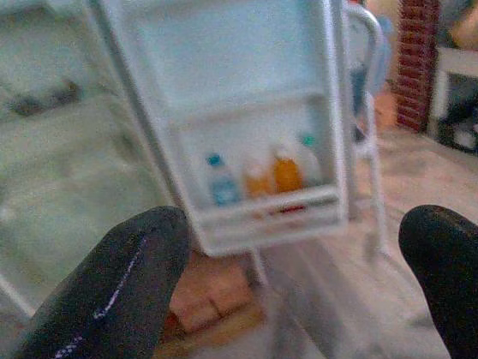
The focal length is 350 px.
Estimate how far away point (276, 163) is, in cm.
76.6
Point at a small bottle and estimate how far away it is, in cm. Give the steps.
Position in the image: (224, 188)
Endpoints: (211, 154), (230, 204)
Apparent size = sqrt((230 - 211)^2 + (204 - 154)^2) = 53 px
Real size ≈ 11.8 cm
Depth = focal length * real size / apparent size = 350 * 11.8 / 53 = 77.9 cm
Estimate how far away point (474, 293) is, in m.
0.072
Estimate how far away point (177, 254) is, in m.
0.093
